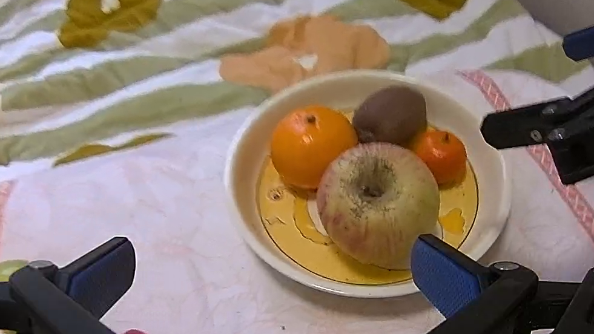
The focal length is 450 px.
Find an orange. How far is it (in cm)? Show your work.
Pixel: (309, 138)
Edge pixels: (279, 175), (338, 111)
Apparent size = √((338 - 279)² + (175 - 111)²) = 87 px
Actual size ≈ 6.0 cm
Depth = focal length · actual size / apparent size = 450 · 6.0 / 87 = 31.0 cm
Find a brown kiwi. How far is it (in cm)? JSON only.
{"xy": [393, 114], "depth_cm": 32.6}
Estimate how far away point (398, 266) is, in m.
0.252
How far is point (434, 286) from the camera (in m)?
0.122
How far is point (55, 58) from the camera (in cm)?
83.8
